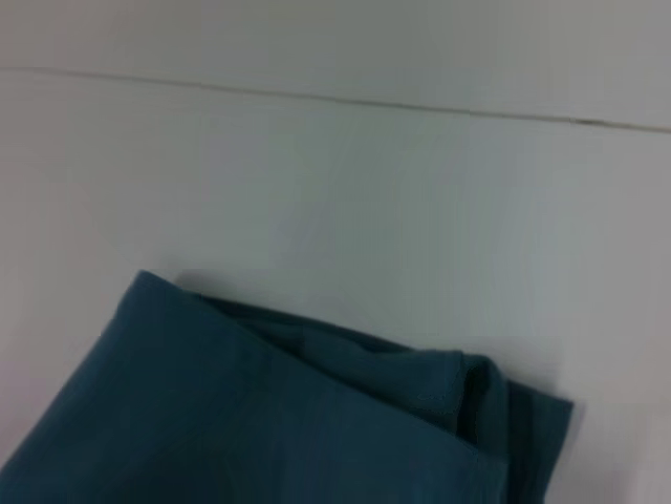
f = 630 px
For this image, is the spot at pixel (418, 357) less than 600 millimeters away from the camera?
yes
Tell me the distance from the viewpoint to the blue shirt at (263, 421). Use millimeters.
The camera is 329 millimeters from the blue shirt at (263, 421).
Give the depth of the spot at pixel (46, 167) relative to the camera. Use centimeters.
52.4 centimeters from the camera.
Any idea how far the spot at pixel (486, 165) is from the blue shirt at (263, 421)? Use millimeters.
Just about 189 millimeters.
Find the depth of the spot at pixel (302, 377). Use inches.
It's about 13.1 inches away.
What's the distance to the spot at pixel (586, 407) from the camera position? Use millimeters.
284 millimeters.
